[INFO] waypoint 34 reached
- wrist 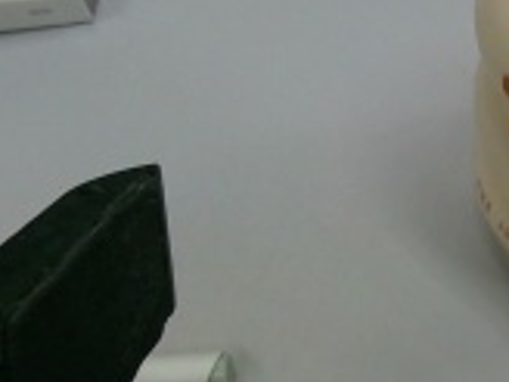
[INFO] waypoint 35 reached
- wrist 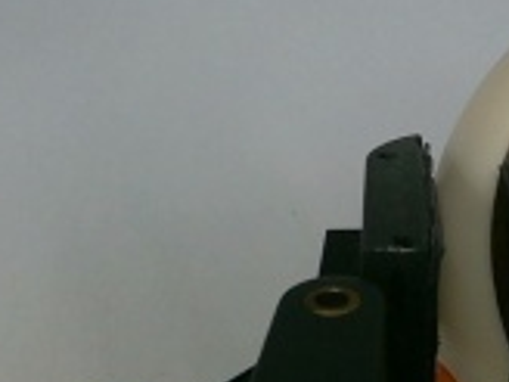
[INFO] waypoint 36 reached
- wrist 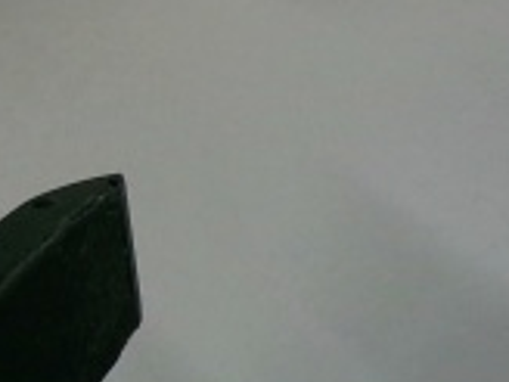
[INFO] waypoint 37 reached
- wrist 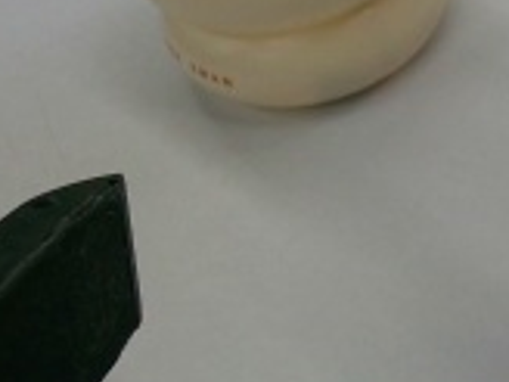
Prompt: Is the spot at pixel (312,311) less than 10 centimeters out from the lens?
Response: No.

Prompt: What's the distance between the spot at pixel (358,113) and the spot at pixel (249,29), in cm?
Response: 4.6 centimeters.

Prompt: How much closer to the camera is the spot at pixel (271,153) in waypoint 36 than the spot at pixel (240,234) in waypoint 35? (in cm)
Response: 5.5 centimeters.

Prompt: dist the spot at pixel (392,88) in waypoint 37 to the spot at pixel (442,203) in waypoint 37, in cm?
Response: 5.1 centimeters.

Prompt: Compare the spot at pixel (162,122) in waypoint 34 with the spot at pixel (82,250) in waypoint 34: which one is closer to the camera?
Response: The spot at pixel (82,250) in waypoint 34.

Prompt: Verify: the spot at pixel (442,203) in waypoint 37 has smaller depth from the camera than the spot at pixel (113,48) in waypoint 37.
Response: Yes.

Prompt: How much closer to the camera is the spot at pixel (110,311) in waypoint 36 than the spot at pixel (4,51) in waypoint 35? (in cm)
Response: 19.3 centimeters.

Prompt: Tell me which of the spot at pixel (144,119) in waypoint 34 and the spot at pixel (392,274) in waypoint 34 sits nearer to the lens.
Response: The spot at pixel (392,274) in waypoint 34.

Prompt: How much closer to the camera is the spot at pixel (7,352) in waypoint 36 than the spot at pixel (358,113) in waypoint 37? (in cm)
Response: 14.7 centimeters.

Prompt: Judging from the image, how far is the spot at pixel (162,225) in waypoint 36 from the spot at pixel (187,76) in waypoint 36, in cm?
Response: 4.6 centimeters.

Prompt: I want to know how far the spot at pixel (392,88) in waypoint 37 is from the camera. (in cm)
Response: 22.1 centimeters.

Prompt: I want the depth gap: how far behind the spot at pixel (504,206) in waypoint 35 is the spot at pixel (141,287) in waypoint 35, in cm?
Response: 13.5 centimeters.

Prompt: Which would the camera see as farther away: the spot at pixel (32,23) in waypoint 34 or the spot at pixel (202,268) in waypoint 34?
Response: The spot at pixel (32,23) in waypoint 34.

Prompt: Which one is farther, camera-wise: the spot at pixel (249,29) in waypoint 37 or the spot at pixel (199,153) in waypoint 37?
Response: The spot at pixel (199,153) in waypoint 37.

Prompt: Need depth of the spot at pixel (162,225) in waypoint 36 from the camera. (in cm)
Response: 16.4 centimeters.

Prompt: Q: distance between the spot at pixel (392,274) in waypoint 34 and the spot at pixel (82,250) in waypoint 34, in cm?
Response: 16.2 centimeters.

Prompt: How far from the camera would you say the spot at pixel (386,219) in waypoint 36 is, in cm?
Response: 14.2 centimeters.

